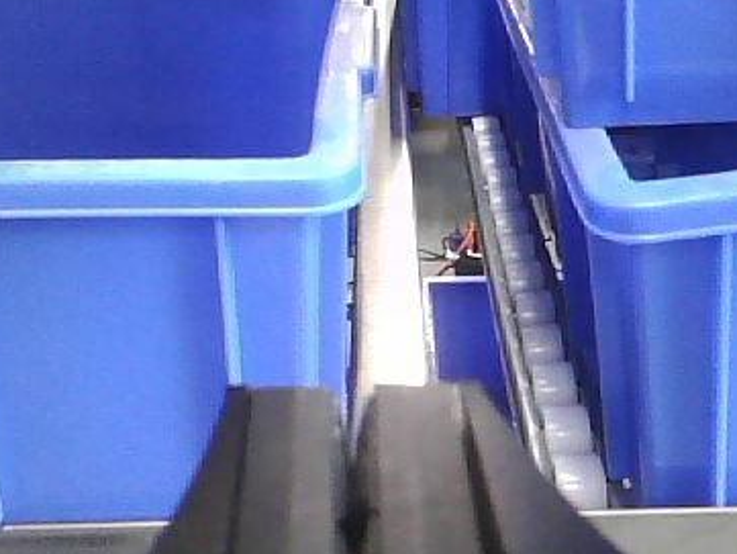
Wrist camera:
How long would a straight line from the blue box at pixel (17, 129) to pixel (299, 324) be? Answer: 38.3 centimeters
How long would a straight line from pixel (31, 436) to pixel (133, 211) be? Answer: 11.3 centimeters
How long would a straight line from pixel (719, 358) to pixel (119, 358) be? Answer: 22.3 centimeters
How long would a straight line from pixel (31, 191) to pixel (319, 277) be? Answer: 10.3 centimeters
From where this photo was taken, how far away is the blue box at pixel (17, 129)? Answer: 67.0 centimeters
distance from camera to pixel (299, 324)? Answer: 37.3 centimeters
